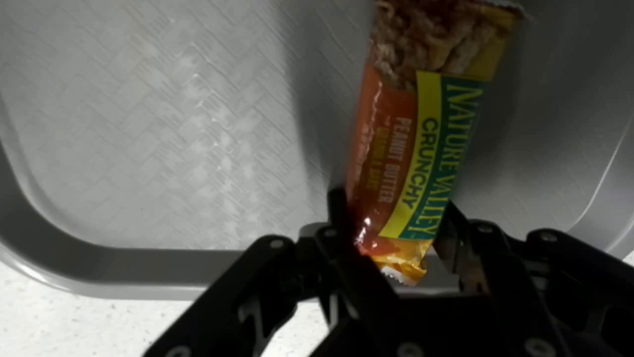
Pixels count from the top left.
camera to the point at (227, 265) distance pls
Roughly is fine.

180 millimetres

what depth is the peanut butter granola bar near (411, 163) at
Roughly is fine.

126 millimetres

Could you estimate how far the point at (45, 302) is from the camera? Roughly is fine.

204 millimetres

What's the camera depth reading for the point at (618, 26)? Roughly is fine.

134 millimetres

